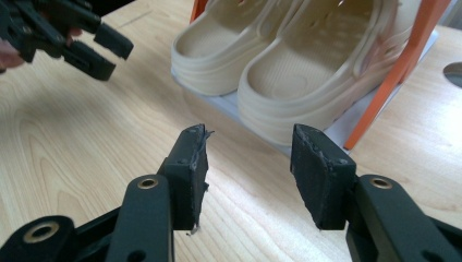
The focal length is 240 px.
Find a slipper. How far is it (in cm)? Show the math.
Position in the image: (329, 57)
Opposite edges: (288, 23), (366, 93)
Size in the image = sqrt((366 - 288)^2 + (93 - 23)^2) = 105 px
Physical size: about 10.4 cm
Depth = focal length * physical size / size in the image = 240 * 10.4 / 105 = 23.8 cm
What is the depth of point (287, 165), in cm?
22.1
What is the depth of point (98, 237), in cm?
6.3
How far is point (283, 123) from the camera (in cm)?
19.3
